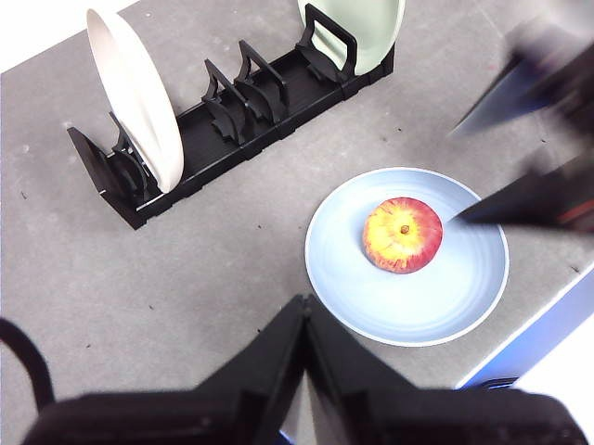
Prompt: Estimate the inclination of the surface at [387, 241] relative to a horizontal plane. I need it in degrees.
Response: 27

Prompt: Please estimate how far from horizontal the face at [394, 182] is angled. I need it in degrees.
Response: 28

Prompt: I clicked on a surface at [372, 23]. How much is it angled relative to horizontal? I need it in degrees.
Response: 74

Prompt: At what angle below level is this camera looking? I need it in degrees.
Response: 60

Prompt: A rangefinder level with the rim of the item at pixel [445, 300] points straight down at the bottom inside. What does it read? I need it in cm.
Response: 1.6

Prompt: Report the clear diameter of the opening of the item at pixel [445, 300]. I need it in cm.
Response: 18.7

